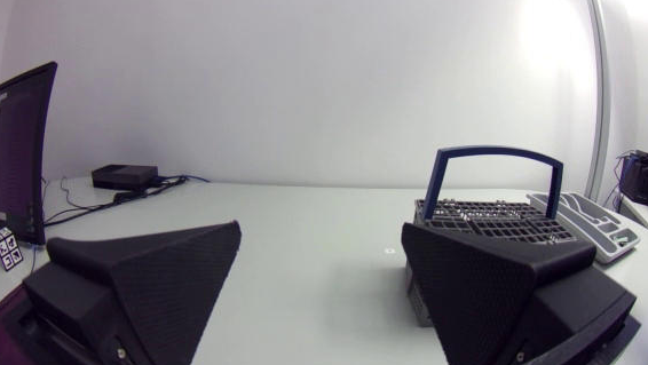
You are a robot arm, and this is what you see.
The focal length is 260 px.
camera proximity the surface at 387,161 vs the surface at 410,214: the surface at 410,214
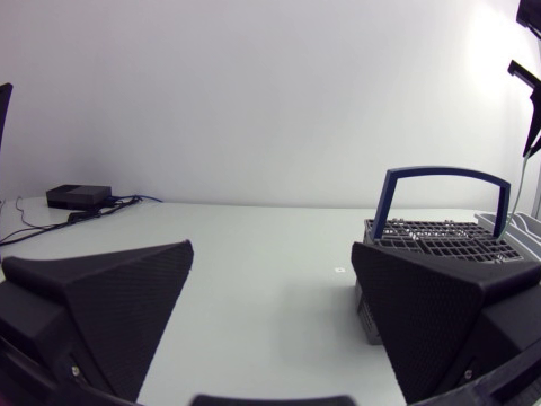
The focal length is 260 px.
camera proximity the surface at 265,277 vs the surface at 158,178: the surface at 265,277
